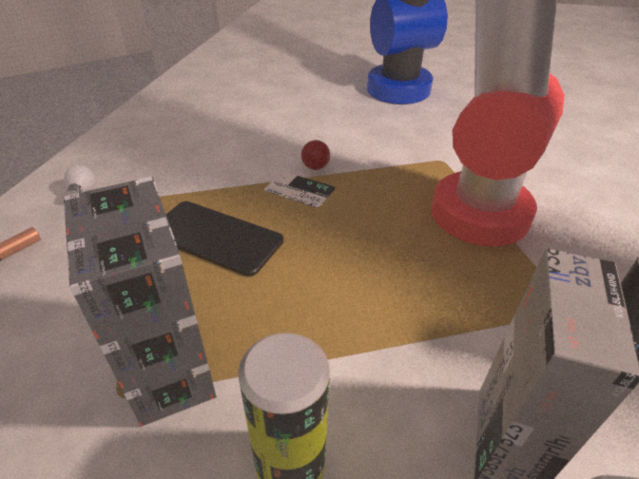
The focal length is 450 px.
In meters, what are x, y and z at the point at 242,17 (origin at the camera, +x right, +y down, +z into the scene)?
(-0.217, -0.617, 1.250)

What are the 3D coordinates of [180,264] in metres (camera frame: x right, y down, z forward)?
(-0.088, 0.016, 0.281)

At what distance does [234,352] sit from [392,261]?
0.206m

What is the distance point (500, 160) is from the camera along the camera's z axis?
474 millimetres

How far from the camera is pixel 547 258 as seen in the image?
0.282 m

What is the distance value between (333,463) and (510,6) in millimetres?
413

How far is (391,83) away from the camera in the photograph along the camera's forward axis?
2.687ft

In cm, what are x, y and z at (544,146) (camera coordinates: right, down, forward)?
(21.6, -8.9, 44.4)

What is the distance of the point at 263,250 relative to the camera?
51.8cm

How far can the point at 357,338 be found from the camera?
43.7 cm

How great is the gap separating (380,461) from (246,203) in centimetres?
36.1

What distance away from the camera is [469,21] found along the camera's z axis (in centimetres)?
122.3

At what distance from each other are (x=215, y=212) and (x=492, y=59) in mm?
353

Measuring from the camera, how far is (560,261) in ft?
0.916

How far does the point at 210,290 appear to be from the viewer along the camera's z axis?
0.481 metres

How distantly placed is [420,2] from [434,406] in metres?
0.644

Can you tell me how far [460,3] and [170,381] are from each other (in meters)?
1.405

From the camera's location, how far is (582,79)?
3.039 feet
